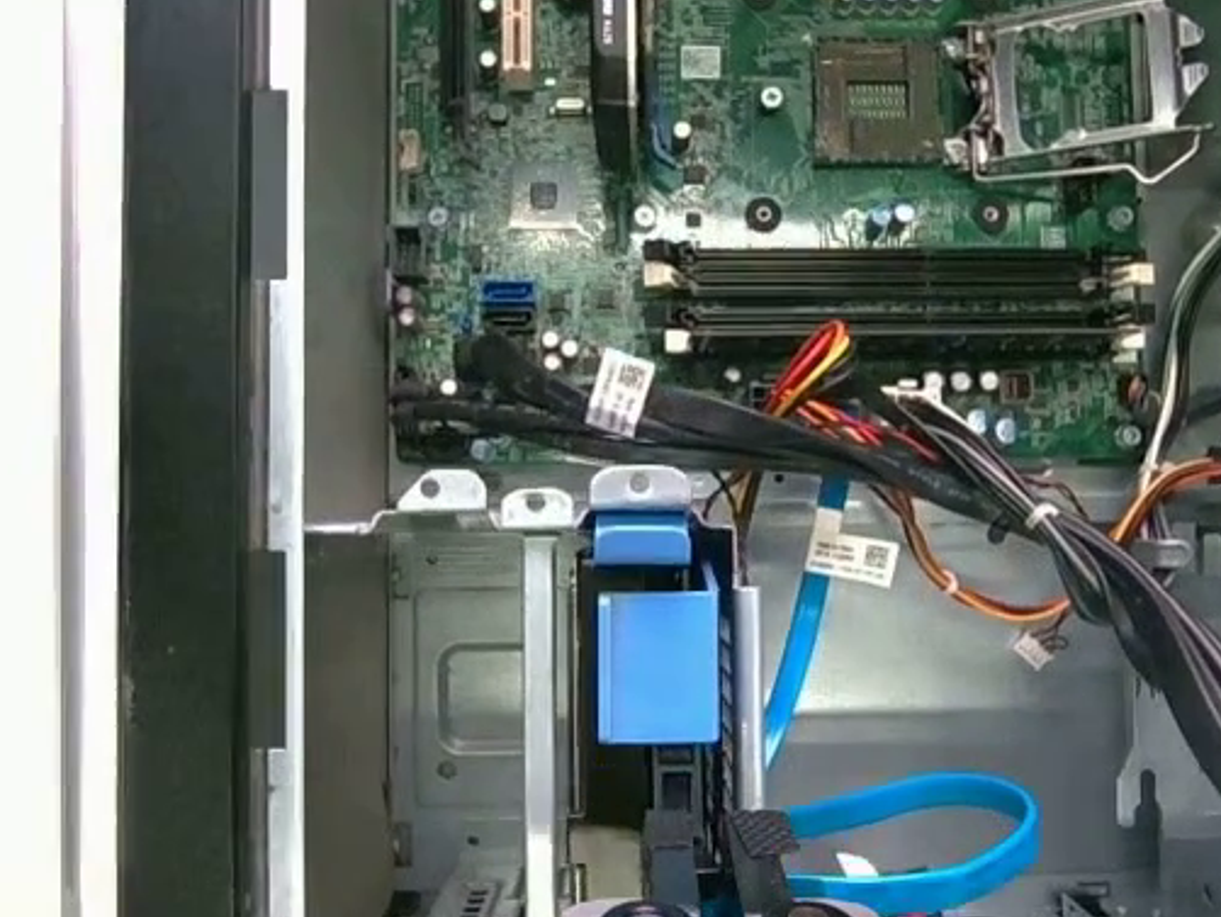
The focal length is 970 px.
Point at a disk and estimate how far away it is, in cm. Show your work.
Pixel: (655, 670)
Opposite edges: (657, 592), (657, 745)
Size in pixels = 745 - 592 = 153 px
Actual size ≈ 2.6 cm
Depth = focal length * actual size / size in pixels = 970 * 2.6 / 153 = 16.5 cm
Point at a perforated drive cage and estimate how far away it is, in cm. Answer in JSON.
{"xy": [463, 721], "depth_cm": 31.8}
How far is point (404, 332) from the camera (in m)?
0.307
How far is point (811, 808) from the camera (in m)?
0.181
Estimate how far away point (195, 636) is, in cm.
15.0
